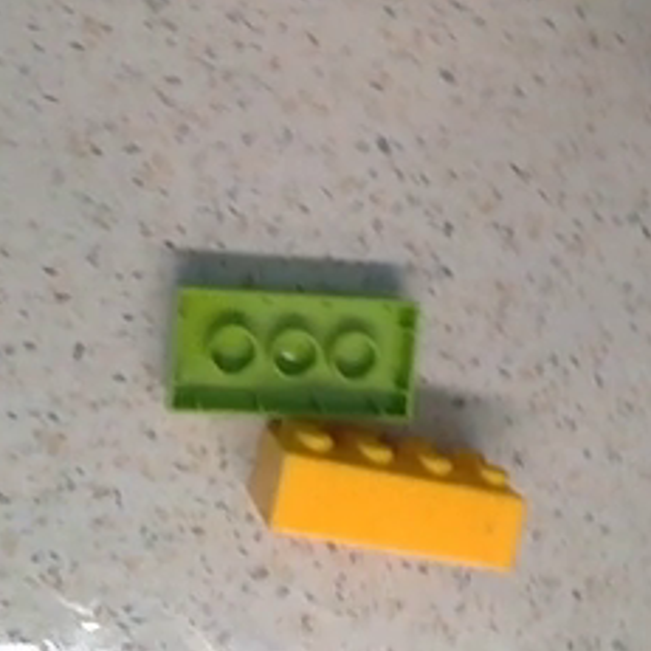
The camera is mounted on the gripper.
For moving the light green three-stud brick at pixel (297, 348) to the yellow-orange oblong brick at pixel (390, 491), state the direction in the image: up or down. down
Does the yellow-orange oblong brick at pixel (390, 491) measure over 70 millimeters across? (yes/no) no
